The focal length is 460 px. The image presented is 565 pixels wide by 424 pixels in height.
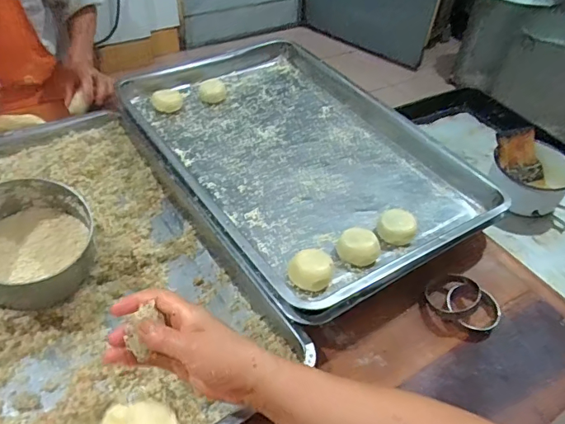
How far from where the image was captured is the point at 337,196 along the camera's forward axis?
695 millimetres

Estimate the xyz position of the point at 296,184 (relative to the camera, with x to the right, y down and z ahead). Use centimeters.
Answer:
(2.2, -4.3, 71.2)

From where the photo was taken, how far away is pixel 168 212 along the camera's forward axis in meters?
0.683

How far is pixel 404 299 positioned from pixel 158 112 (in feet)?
1.756

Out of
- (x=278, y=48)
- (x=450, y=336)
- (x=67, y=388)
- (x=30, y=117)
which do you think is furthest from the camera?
(x=278, y=48)

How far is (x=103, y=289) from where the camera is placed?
1.913ft

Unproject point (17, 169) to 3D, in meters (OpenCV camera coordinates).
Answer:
(-0.403, -0.065, 0.702)

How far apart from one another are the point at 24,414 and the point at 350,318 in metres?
0.375

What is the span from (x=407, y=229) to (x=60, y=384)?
0.454 m

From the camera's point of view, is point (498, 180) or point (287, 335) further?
point (498, 180)

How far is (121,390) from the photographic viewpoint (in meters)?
0.500

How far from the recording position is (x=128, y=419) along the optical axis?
390mm

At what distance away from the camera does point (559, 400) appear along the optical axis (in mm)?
528

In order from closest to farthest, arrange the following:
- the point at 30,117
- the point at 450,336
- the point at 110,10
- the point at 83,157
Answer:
the point at 450,336
the point at 83,157
the point at 30,117
the point at 110,10

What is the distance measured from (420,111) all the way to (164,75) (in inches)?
26.33

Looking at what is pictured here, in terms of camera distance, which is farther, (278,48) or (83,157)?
(278,48)

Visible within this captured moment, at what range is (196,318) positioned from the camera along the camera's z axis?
0.417 meters

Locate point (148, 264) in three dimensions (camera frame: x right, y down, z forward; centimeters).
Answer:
(-17.6, 6.8, 60.3)

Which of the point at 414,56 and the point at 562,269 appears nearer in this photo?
the point at 562,269

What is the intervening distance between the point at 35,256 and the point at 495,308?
0.584 metres

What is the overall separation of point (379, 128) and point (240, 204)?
0.302 meters

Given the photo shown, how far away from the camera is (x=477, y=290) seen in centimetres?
59.6

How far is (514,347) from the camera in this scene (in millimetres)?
562
